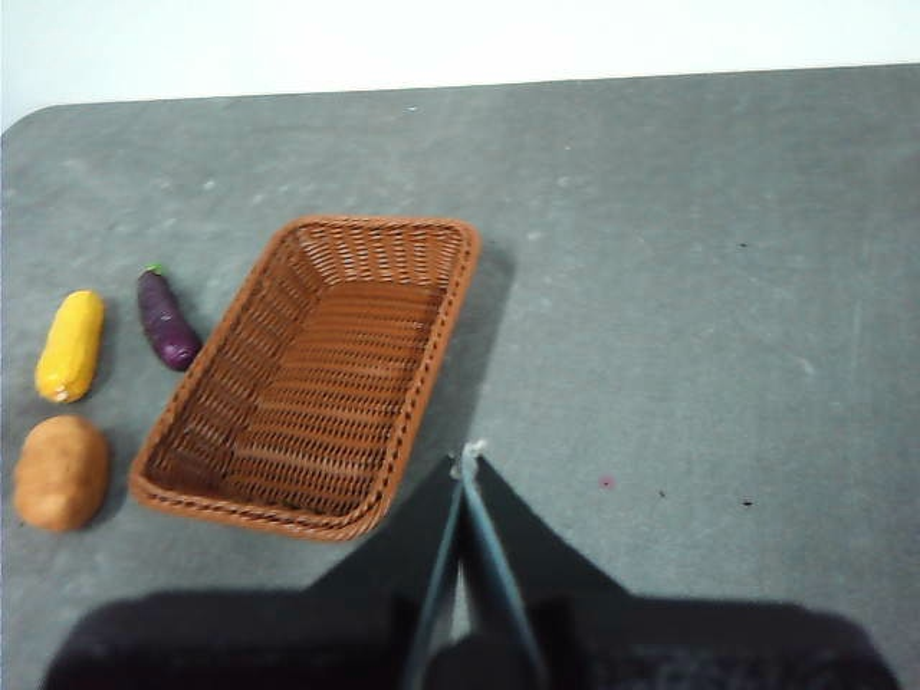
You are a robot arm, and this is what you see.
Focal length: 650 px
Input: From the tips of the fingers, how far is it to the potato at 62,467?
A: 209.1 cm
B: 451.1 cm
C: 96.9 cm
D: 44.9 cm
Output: D: 44.9 cm
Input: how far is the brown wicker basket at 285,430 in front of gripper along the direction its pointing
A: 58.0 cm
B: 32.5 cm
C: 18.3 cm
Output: B: 32.5 cm
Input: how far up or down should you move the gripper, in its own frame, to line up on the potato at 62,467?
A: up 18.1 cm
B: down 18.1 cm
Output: B: down 18.1 cm
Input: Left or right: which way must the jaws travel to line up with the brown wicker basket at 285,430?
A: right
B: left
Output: B: left
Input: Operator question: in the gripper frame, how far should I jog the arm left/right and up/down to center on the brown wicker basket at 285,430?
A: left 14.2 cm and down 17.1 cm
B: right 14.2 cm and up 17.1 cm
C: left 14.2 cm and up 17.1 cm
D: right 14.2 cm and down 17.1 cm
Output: A: left 14.2 cm and down 17.1 cm
